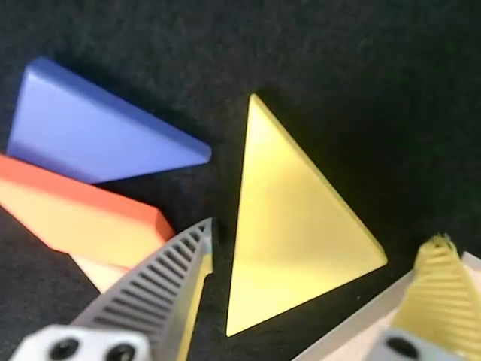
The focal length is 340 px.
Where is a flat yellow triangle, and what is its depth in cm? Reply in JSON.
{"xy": [289, 225], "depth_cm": 10.5}
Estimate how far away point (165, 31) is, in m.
0.08
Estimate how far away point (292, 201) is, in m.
0.10
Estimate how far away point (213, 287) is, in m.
0.13
